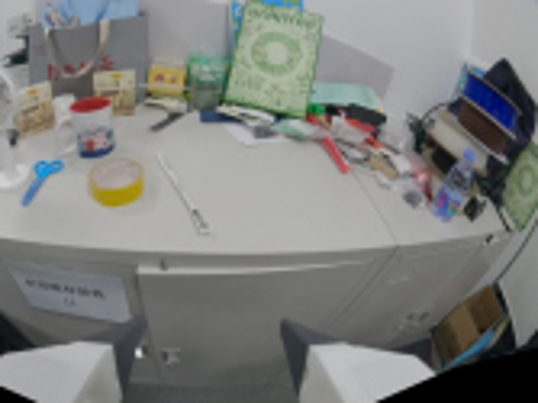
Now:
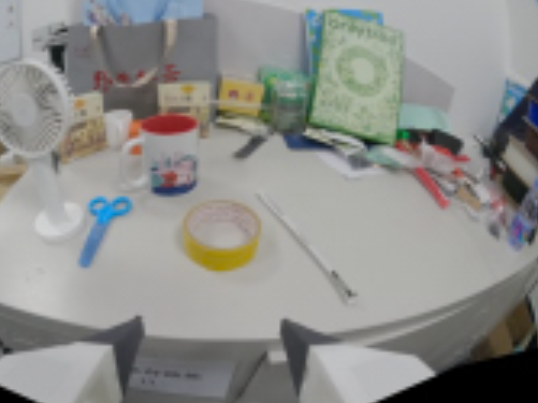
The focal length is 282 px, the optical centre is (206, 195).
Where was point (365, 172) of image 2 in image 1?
[267, 141]
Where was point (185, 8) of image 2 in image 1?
[122, 8]
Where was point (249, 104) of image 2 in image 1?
[173, 86]
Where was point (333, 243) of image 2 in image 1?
[207, 191]
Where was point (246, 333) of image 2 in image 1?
[117, 246]
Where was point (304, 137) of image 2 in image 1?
[217, 112]
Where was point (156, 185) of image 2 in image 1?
[81, 150]
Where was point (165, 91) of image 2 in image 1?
[98, 79]
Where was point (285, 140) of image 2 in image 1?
[200, 115]
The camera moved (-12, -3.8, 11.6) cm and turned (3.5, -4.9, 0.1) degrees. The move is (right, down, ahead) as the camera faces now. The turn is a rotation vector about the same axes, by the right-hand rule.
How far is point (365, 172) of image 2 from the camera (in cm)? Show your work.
Match in image 1: (267, 141)
Lens distortion: too large to triangulate
Depth by eye ≈ 47.2 cm
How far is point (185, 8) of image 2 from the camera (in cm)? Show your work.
Match in image 1: (122, 8)
Lens distortion: too large to triangulate
Depth by eye ≈ 51.4 cm
